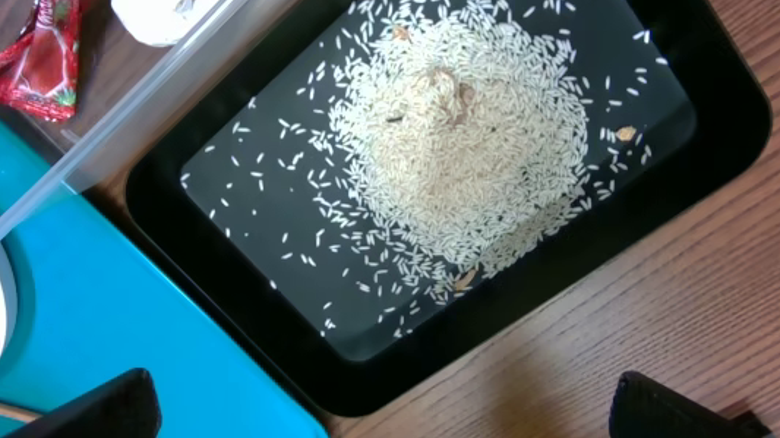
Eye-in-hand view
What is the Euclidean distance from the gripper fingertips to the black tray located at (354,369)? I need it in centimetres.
22.2 centimetres
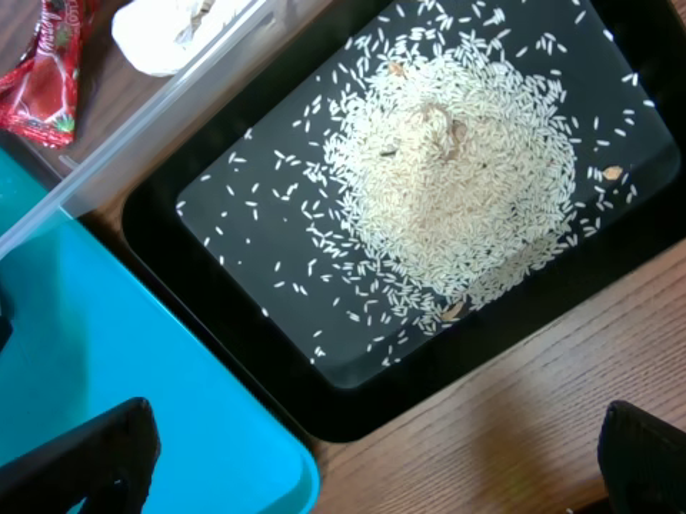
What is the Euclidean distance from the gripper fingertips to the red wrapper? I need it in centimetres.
27.2 centimetres
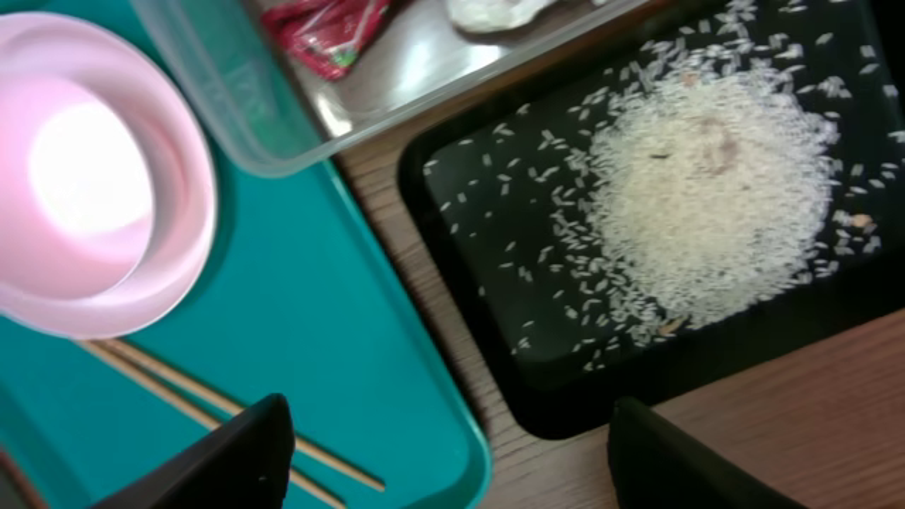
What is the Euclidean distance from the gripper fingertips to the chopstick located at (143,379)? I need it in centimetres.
30.2 centimetres
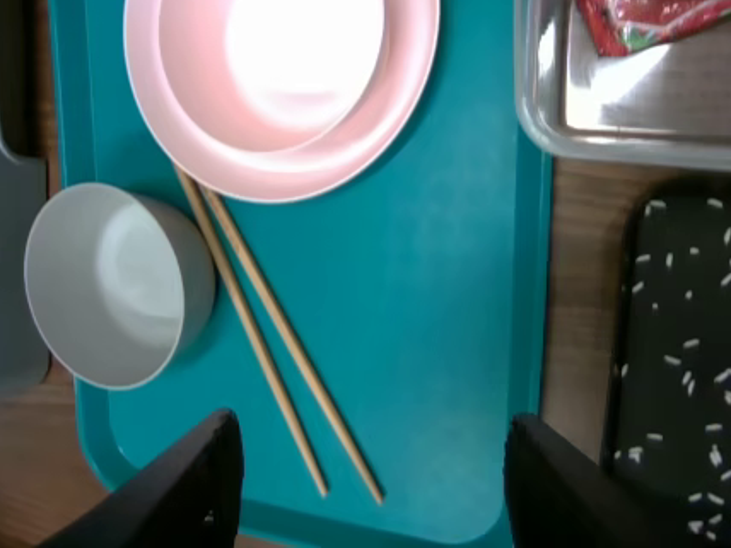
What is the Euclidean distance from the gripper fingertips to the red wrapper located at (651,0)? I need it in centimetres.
23.0 centimetres
